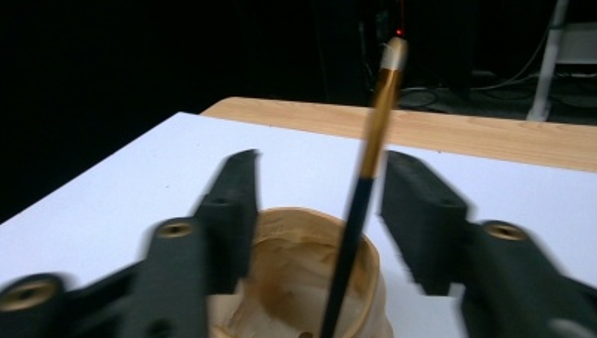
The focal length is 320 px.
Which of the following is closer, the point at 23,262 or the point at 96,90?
the point at 23,262

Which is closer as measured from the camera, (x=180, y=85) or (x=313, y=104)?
(x=313, y=104)

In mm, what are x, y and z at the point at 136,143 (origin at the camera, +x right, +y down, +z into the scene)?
(-231, -36, 455)

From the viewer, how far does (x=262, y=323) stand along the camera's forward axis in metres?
0.181

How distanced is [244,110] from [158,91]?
839 mm

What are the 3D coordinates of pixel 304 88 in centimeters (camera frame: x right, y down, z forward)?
(2.7, -36.6, 147.1)

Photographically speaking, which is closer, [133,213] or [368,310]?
[368,310]

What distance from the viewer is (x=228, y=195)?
3.11 inches

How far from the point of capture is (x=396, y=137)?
0.347 meters

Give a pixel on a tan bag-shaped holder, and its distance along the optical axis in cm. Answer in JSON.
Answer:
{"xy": [298, 277], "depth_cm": 18.1}

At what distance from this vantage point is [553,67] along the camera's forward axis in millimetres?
1218

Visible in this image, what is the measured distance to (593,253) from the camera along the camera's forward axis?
0.180 metres

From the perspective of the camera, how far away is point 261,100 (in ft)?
1.729

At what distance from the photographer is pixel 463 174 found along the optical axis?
25.5cm

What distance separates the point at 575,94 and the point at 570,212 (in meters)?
1.726

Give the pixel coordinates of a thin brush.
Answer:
(365,188)

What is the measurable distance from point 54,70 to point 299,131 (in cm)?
95.5

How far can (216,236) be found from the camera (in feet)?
0.252

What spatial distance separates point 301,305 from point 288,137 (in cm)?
21.5
